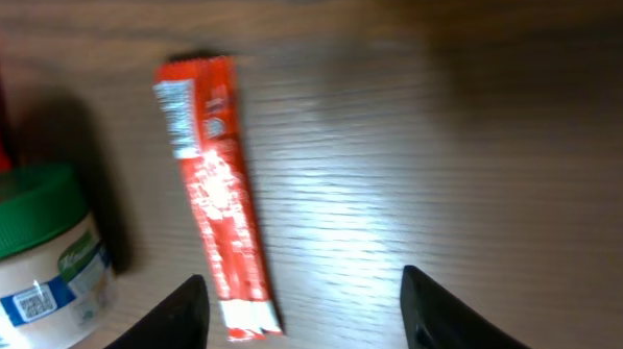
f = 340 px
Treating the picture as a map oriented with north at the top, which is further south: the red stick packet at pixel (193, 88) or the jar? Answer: The jar
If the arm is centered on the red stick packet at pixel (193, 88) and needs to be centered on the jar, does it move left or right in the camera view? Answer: Left
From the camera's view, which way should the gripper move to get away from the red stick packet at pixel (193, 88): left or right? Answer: Right
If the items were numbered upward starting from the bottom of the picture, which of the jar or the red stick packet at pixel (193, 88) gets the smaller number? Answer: The jar
